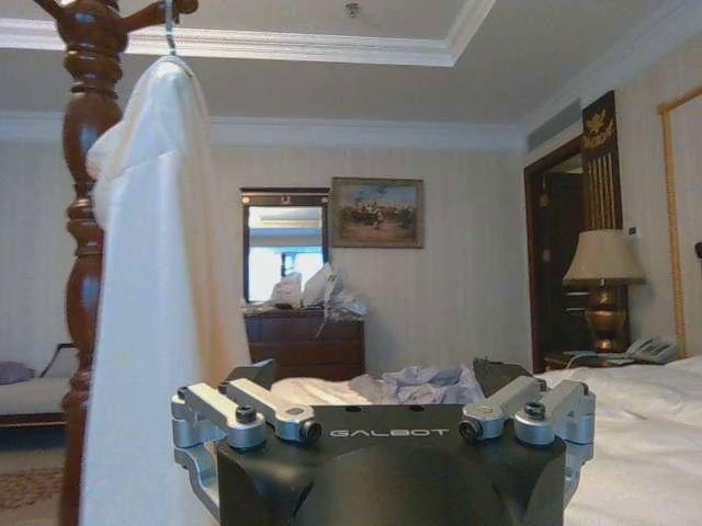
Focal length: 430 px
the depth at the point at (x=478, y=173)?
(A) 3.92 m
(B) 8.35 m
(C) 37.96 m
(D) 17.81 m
A
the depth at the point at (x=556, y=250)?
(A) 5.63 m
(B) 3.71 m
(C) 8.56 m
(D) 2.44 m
B
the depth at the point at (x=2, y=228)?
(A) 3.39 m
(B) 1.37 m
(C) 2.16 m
A
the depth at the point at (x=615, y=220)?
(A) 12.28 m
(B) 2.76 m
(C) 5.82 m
B
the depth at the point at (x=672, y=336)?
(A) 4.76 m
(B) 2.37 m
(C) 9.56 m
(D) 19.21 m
B
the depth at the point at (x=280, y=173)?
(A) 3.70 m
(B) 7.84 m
A
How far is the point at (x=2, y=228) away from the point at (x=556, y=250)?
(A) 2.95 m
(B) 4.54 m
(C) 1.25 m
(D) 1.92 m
B
